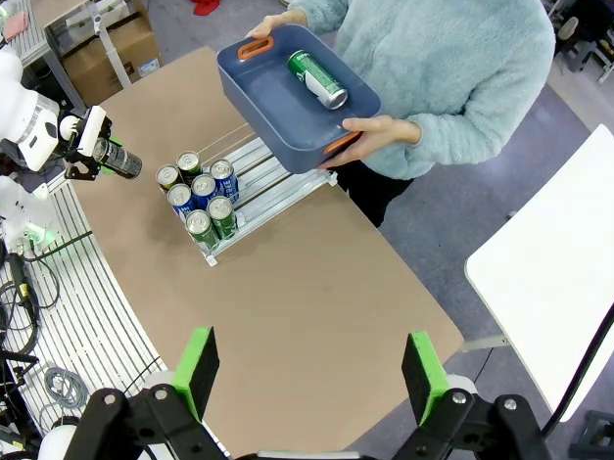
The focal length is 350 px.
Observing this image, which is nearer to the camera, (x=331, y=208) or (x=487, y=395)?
(x=331, y=208)

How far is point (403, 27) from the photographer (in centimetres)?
59.4

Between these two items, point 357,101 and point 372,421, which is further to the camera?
point 372,421

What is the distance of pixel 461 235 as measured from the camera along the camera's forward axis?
1.867 meters

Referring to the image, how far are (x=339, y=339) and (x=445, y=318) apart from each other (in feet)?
0.878

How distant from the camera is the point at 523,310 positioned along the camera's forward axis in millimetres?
810

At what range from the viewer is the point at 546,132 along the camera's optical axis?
2239 millimetres

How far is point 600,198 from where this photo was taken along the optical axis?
3.160 ft

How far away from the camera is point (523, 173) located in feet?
6.763

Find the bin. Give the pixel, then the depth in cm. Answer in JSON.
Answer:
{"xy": [258, 75], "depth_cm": 70.0}

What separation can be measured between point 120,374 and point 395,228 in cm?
148.7

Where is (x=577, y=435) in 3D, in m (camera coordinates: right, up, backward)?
(1.752, -1.303, -1.481)

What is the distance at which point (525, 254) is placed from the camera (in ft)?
2.850

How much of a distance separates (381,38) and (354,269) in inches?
20.58

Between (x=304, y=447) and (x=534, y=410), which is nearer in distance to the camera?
(x=304, y=447)

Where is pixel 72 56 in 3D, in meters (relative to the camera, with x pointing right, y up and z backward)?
(-1.482, 1.121, -1.688)

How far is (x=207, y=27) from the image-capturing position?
228.4 centimetres

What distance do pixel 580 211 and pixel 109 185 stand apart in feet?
4.826
